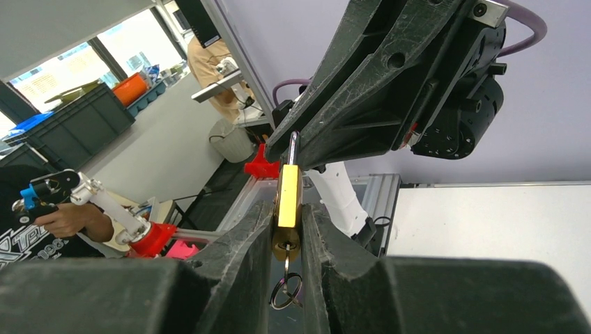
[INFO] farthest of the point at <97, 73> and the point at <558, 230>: point at <97, 73>
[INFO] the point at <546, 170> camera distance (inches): 27.1
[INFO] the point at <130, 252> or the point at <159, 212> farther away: point at <159, 212>
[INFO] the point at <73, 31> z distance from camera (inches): 84.4
